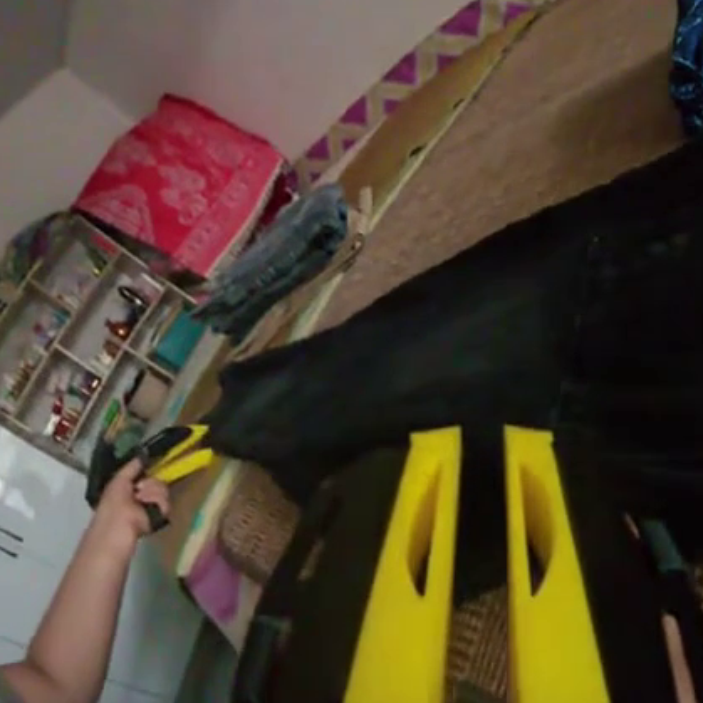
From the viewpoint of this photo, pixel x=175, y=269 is 311 cm away.
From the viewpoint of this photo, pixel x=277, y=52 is 258 cm away.
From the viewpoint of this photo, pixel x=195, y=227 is 307 cm away.
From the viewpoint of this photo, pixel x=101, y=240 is 317 cm away.
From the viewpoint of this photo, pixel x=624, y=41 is 66 cm away.
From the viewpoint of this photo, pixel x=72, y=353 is 301 cm away.
